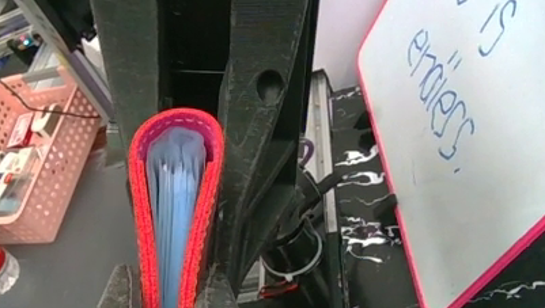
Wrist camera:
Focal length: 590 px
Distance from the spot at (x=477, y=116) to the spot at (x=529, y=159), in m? 0.084m.
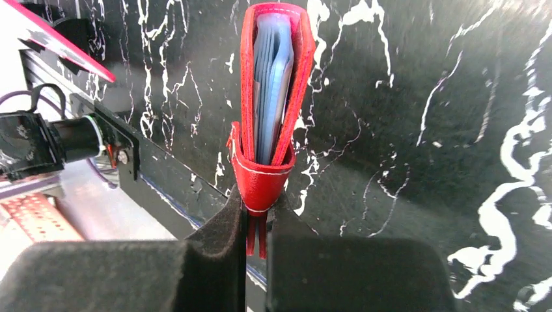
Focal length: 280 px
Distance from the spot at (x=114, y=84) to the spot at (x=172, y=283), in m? 0.416m.
